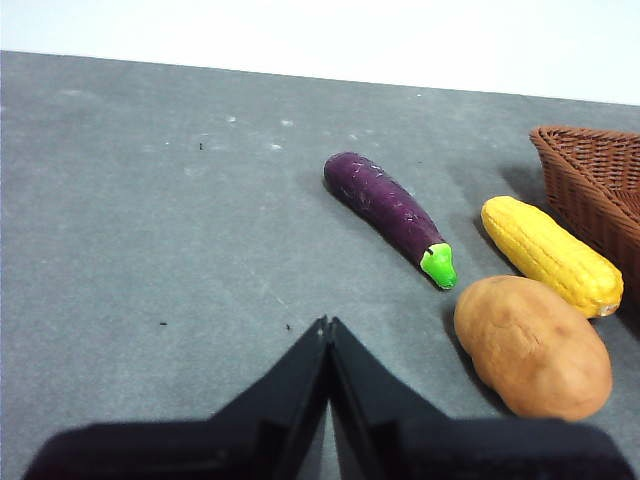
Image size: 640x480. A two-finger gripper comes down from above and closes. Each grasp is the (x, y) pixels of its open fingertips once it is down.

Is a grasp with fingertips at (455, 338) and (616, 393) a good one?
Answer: Yes

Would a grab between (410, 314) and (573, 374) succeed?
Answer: No

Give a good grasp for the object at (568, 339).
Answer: [[447, 332], [619, 394]]

